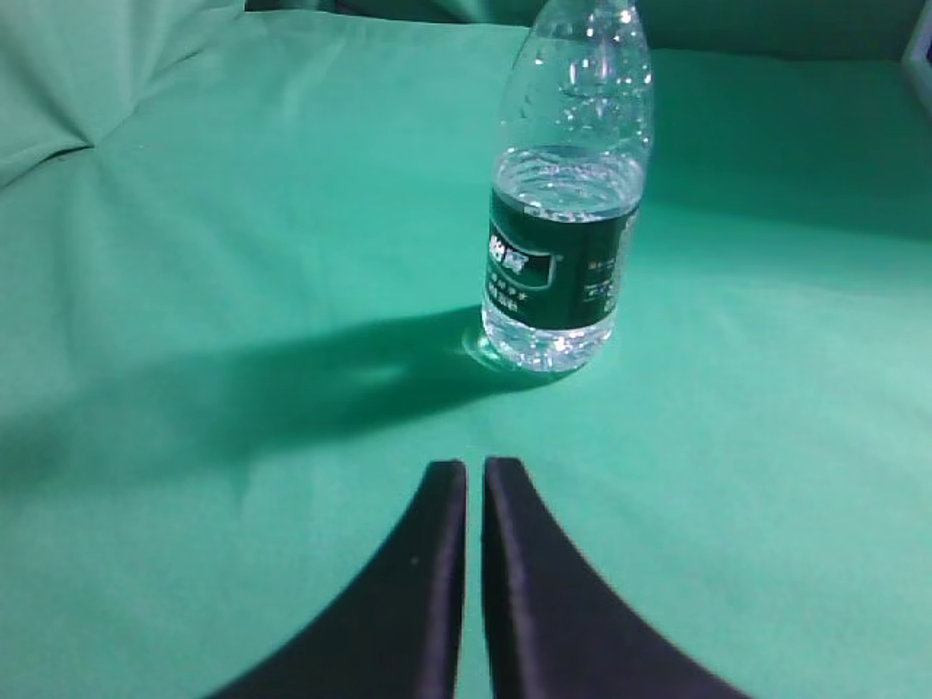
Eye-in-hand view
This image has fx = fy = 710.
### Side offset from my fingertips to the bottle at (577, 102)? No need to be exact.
35 mm right

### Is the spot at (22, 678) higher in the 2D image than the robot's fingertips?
no

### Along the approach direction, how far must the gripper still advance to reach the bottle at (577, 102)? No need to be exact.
155 mm

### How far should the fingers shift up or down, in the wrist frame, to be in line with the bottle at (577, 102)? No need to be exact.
56 mm up

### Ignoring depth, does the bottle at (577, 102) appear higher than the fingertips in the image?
yes

